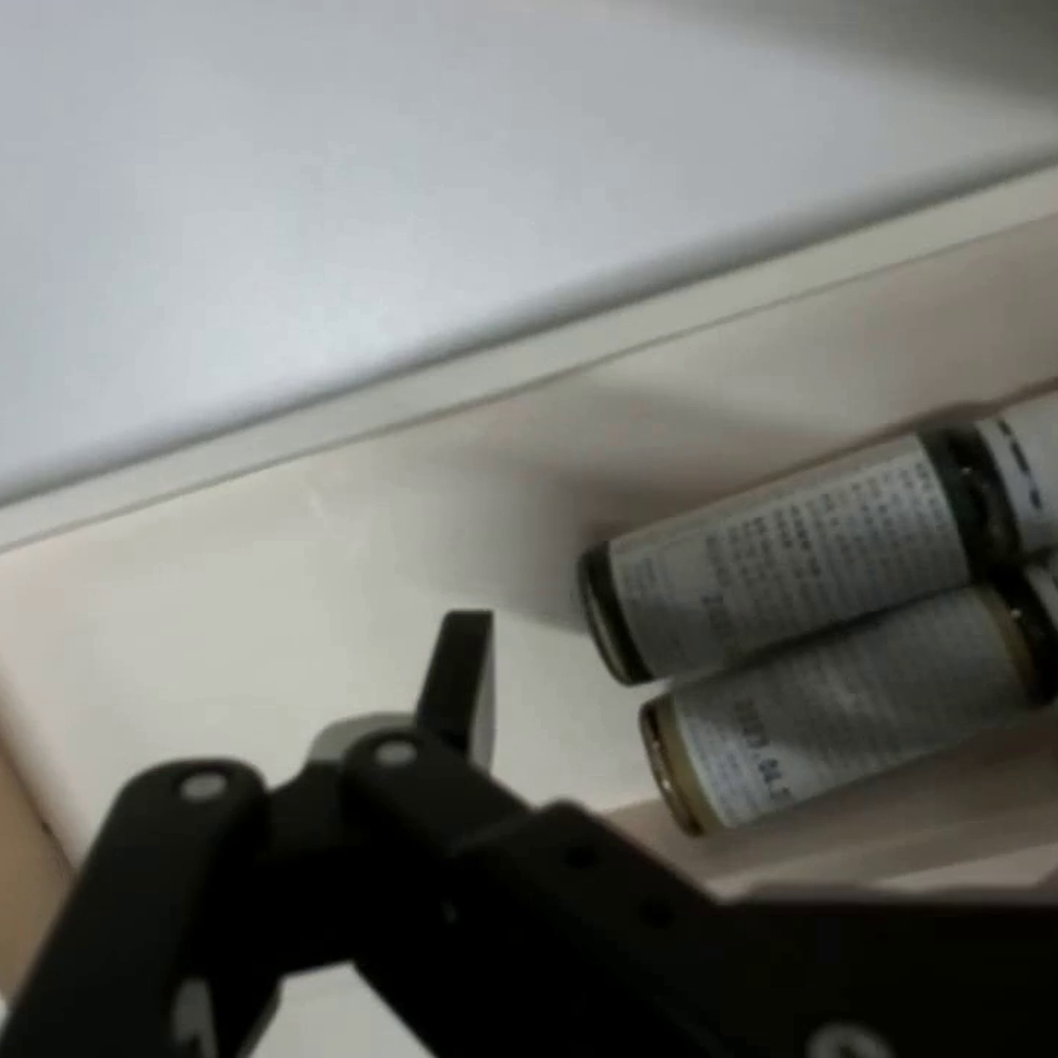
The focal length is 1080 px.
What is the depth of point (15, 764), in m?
0.20
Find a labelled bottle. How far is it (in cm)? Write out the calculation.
Location: (885, 526)
Opposite edges: (821, 464), (870, 612)
Apparent size = sqrt((870 - 821)^2 + (612 - 464)^2) = 156 px
True size: about 2.4 cm
Depth = focal length * true size / apparent size = 1080 * 2.4 / 156 = 16.6 cm
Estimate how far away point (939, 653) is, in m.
0.17
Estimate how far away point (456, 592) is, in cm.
19.1
